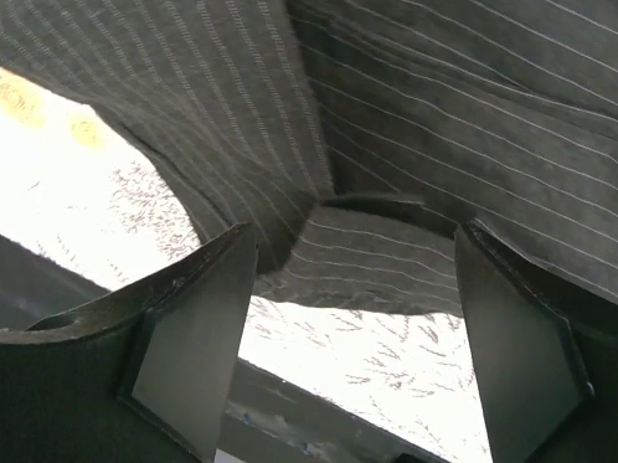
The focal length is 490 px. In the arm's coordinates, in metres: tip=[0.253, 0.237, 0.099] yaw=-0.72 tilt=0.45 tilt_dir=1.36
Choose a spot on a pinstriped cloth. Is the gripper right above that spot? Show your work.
Pinstriped cloth: pixel (516, 47)
Going straight down, the gripper lands at: (396, 135)
Error right in the image ≈ 0.046 m
Error up in the image ≈ 0.040 m
Image right, in the arm's axes = (cos(yaw), sin(yaw)) = (cos(-0.72), sin(-0.72)) = (0.752, -0.659)
Image up, in the arm's axes = (-sin(yaw), cos(yaw)) = (0.659, 0.752)
Move = error right * image right + error up * image up = 0.046 * (0.752, -0.659) + 0.040 * (0.659, 0.752) = (0.061, 0.000) m
Goal = tip + move = (0.253, 0.237) + (0.061, 0.000) = (0.314, 0.237) m
Distance to move = sqrt(0.061^2 + 0.000^2) = 0.061 m
Lined up (within 0.02 m)? 0.061 >= 0.02, so no
